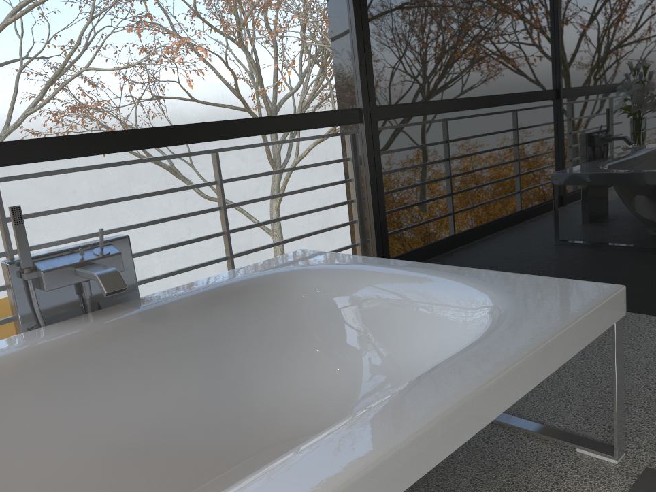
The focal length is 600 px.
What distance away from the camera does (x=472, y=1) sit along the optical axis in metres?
3.03

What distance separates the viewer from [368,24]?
3.53 m

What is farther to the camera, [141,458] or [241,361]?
[241,361]

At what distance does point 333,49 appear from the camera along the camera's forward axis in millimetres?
7870

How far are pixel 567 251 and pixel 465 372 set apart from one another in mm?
1988

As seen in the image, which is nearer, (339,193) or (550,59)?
(550,59)

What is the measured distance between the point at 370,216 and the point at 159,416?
2.20 metres

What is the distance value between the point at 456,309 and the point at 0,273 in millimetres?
3035

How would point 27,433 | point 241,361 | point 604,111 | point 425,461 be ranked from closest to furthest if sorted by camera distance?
1. point 425,461
2. point 27,433
3. point 241,361
4. point 604,111

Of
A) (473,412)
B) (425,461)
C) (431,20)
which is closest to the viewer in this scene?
(425,461)

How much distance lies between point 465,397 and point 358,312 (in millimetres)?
1000

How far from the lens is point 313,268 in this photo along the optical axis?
224 centimetres

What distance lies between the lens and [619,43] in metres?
2.60

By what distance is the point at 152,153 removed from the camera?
4.28 meters

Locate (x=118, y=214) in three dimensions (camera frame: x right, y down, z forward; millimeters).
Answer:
(-1414, -216, 4076)

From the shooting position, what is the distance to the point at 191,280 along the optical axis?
4352 mm

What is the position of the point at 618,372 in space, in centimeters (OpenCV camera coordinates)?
(79, 35, 165)

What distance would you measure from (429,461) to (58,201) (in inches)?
136

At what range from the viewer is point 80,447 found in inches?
66.1

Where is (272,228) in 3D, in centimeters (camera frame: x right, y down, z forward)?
(-177, -57, 1922)

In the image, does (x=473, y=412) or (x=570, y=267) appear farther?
(x=570, y=267)

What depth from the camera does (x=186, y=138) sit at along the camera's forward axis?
282cm

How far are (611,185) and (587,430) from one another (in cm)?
131
